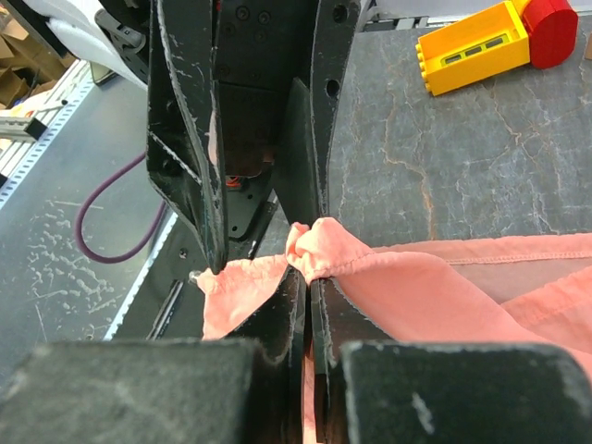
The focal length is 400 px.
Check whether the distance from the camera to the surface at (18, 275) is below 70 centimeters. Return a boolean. True
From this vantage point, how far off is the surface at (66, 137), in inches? About 26.2 inches
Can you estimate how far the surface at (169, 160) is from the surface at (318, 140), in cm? About 7.3 centimeters
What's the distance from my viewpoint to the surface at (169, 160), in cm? About 19.4 centimeters
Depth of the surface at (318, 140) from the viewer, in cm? About 17.5 centimeters
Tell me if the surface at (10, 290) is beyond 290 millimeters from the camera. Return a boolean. True
